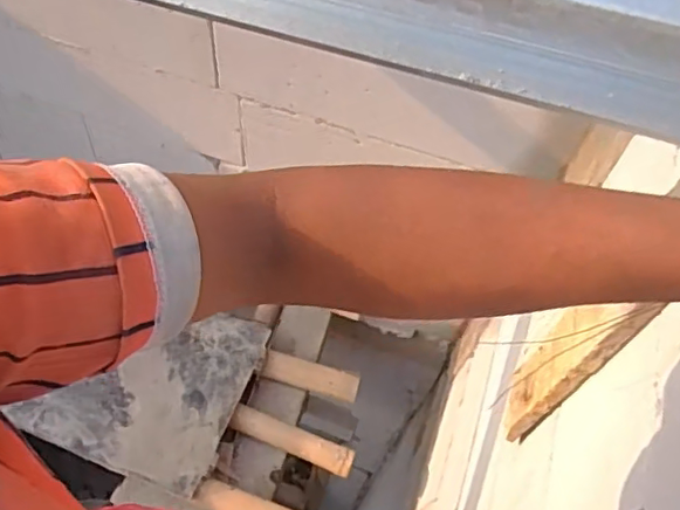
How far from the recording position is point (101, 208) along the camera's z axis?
0.247m

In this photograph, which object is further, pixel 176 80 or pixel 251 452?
pixel 251 452

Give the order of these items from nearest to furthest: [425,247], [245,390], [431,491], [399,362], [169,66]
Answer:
1. [425,247]
2. [169,66]
3. [431,491]
4. [245,390]
5. [399,362]

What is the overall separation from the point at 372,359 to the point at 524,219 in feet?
5.215

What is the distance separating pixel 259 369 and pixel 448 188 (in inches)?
47.51

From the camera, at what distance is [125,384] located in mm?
1409

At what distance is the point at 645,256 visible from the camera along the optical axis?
0.885 feet

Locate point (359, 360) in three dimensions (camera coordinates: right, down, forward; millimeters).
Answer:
(54, 295, 1860)

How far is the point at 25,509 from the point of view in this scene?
264mm

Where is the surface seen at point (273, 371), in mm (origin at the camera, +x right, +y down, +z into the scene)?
(-147, 256, 1453)

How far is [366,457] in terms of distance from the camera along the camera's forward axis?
263.5cm

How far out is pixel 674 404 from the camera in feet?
1.551

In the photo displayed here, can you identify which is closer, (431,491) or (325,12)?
(325,12)

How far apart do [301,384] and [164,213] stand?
1.224 metres

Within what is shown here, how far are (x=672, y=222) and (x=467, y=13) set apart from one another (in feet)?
0.573

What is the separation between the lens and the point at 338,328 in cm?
179.5

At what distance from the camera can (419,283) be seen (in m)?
0.296

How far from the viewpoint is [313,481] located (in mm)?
2707

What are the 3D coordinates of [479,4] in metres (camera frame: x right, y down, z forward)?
(0.076, -0.138, 0.371)

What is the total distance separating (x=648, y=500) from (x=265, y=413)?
1060mm

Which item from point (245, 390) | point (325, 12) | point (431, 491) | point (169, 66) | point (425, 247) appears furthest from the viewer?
point (245, 390)

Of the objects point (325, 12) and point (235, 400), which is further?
point (235, 400)

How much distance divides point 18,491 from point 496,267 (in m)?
0.216
